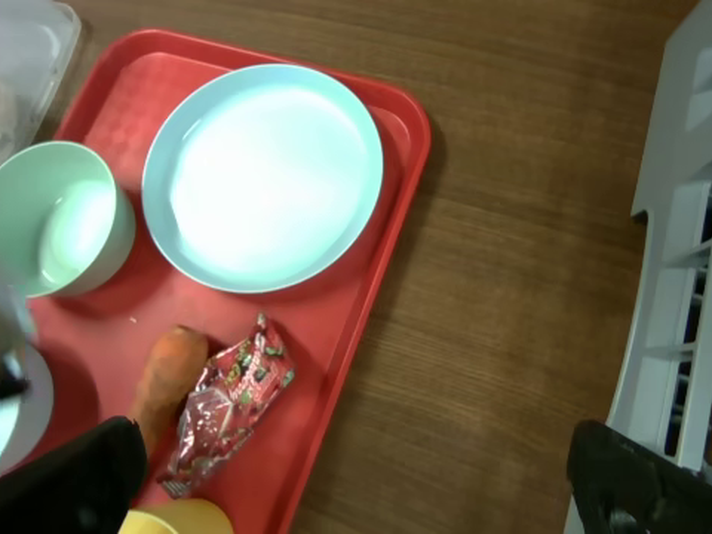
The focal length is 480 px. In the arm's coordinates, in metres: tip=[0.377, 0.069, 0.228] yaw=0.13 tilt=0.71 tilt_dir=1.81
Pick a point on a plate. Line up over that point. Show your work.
Plate: pixel (263, 172)
Going straight down, the gripper lands at: (388, 413)
Error right in the image ≈ -0.095 m
Error up in the image ≈ 0.180 m
Image right, in the arm's axes = (cos(yaw), sin(yaw)) = (cos(0.13), sin(0.13)) = (0.992, 0.130)
Image up, in the arm's axes = (-sin(yaw), cos(yaw)) = (-0.130, 0.992)
Move = error right * image right + error up * image up = -0.095 * (0.992, 0.130) + 0.180 * (-0.130, 0.992) = (-0.118, 0.166) m
New position = tip + move = (0.377, 0.069) + (-0.118, 0.166) = (0.259, 0.235) m
Length of the move = sqrt((-0.118)^2 + 0.166^2) = 0.204 m
Already lined up (within 0.02 m)? 0.204 >= 0.02, so no
